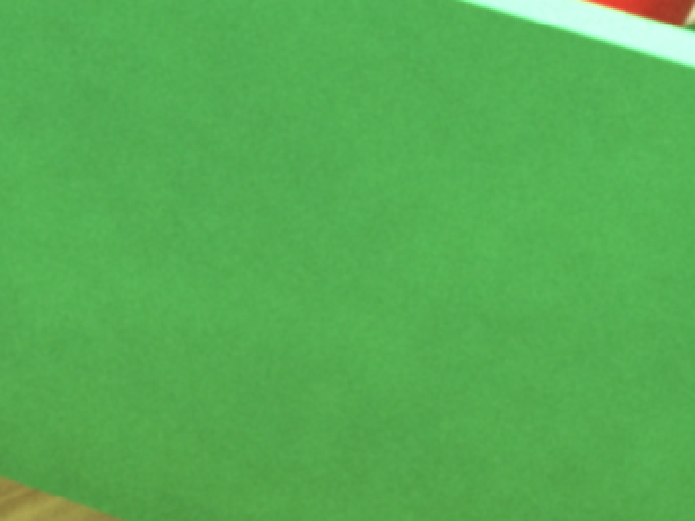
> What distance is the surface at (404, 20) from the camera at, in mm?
261
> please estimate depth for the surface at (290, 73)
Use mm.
281
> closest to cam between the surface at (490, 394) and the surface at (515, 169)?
surface at (515, 169)
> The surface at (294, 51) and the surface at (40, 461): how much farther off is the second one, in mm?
160
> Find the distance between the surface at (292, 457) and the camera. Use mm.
383
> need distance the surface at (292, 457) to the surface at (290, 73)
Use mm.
128
